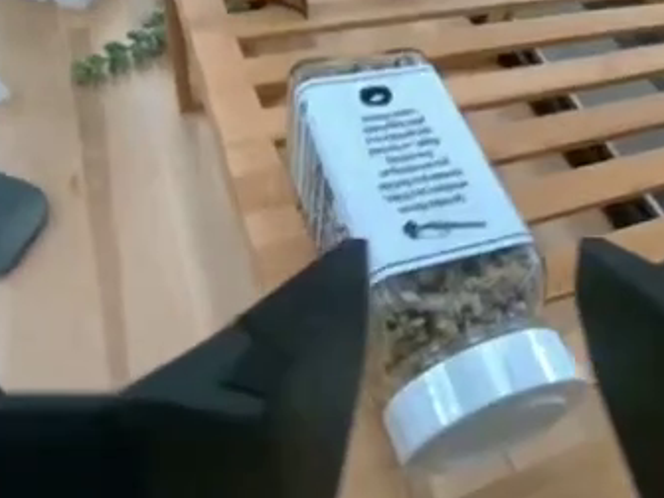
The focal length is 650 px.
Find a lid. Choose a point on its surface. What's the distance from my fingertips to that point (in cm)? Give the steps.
Where the fingertips would meet: at (478, 275), depth ≈ 10.9 cm
Lid: at (493, 394), depth ≈ 10.5 cm
Forward = object depth - fingertip depth = 10.5 - 10.9 = -0.4 cm
Right of the fingertips ≈ 0.2 cm
Down from the fingertips ≈ 1.9 cm
Straight-line distance = √(forward² + right² + down²) = √((-0.4)² + 0.2² + 1.9²) = 2.0 cm
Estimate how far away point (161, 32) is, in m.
0.468
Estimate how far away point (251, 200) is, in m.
0.196
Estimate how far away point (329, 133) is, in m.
0.138
